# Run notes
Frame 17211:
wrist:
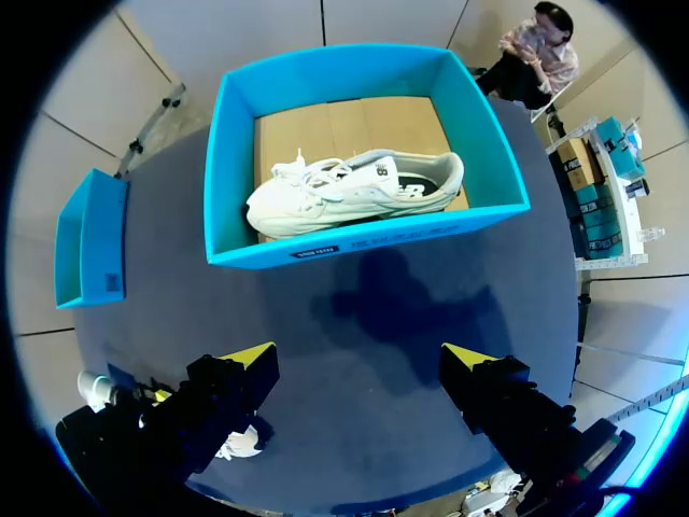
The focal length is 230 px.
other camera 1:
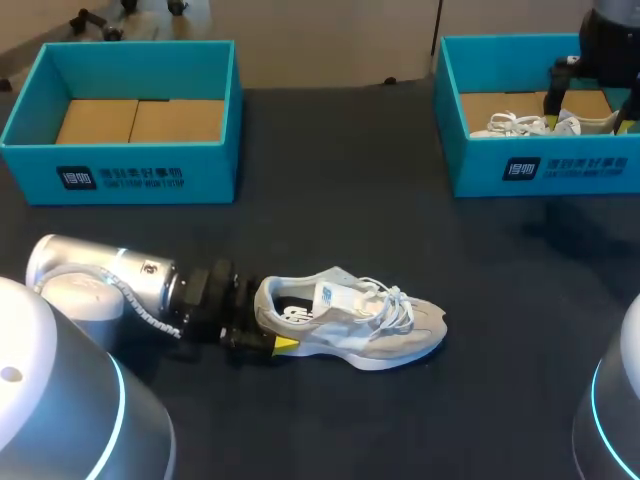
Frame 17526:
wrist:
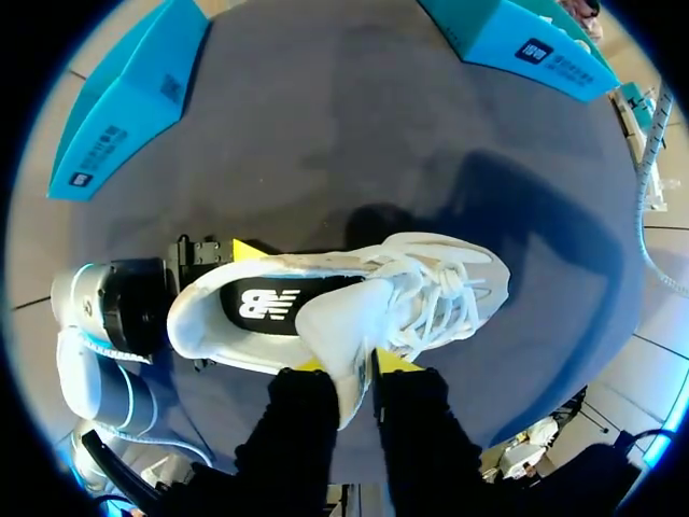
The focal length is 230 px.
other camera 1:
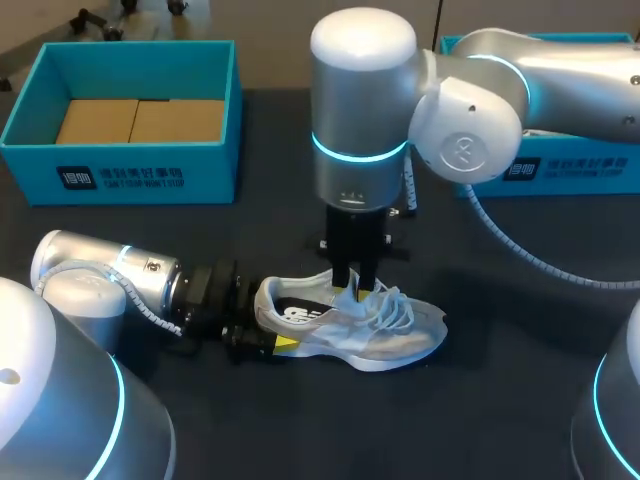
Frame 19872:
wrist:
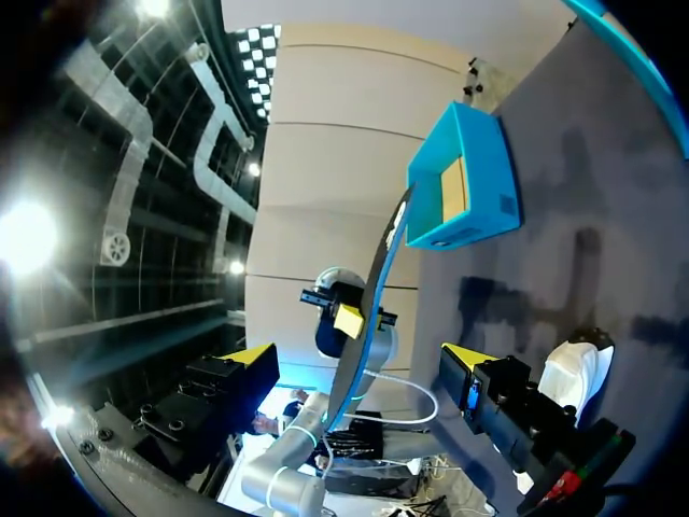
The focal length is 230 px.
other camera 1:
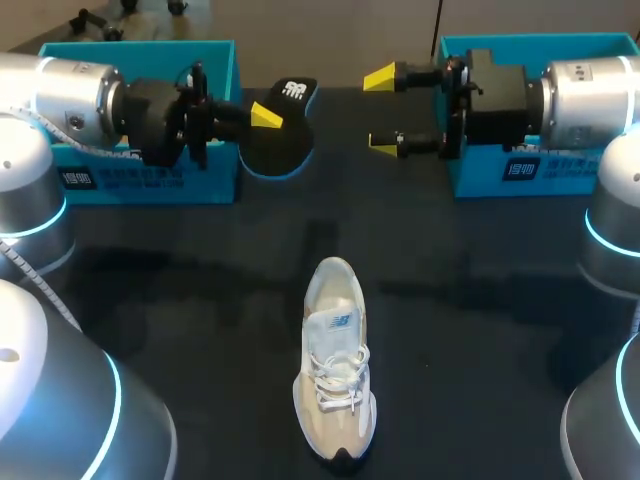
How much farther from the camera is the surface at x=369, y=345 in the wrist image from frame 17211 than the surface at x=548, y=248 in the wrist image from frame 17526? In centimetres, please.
10.5 cm

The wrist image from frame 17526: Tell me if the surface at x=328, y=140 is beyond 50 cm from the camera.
Nope

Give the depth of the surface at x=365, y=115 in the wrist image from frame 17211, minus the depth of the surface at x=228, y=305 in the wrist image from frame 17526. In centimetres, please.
16.5 cm

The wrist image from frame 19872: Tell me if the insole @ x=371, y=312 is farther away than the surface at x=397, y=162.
Nope

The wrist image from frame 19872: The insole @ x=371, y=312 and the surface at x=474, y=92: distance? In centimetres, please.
246.0 cm

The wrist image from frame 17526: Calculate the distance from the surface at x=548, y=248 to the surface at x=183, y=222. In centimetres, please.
47.5 cm

